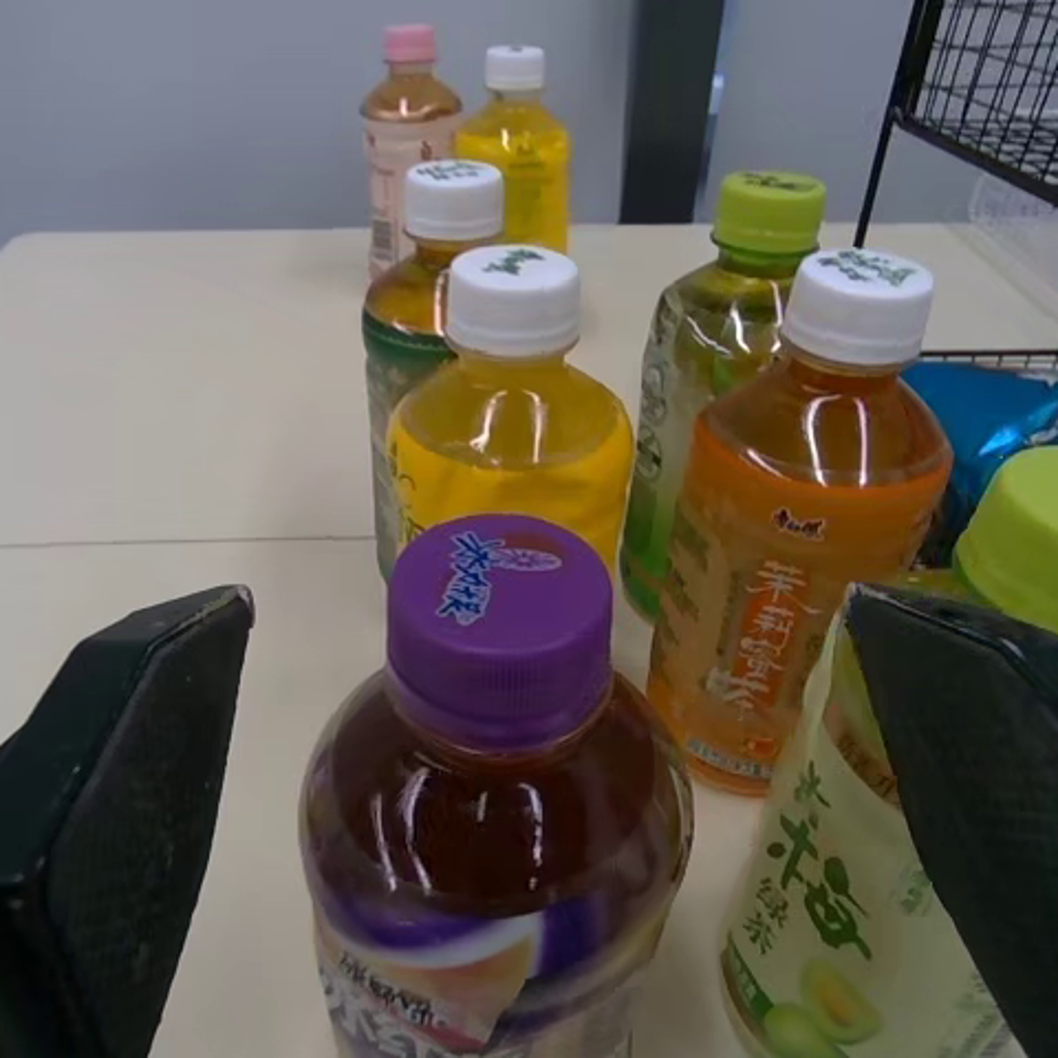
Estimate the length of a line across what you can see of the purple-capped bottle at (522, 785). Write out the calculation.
Physical size ≈ 6.4 cm
Endpoints: (305, 785), (691, 785)
Size in the image = 691 - 305 = 386 px
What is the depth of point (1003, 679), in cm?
7.3
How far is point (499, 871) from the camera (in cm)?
12.1
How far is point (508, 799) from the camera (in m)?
0.123
